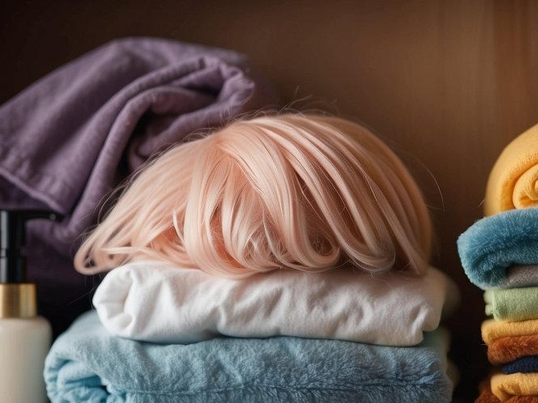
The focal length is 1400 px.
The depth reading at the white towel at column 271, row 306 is 3.6 feet.
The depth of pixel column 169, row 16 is 4.6 feet.
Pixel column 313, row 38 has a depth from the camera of 4.6 feet.
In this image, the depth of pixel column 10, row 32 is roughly 4.6 feet.
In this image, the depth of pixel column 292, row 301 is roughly 3.6 feet.
